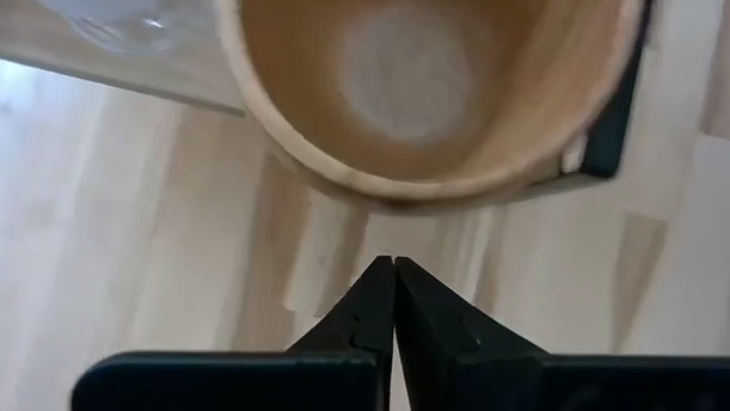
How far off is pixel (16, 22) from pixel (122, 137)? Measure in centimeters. My estimate is 15.2 centimeters.
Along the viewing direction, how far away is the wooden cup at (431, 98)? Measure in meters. It's 0.142 meters away.
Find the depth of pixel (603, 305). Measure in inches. Approximately 11.0 inches.
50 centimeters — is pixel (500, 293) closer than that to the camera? yep
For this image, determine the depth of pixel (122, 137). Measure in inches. The camera is 11.6 inches from pixel (122, 137).
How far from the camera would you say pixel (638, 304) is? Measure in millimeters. Roughly 281 millimeters from the viewpoint.
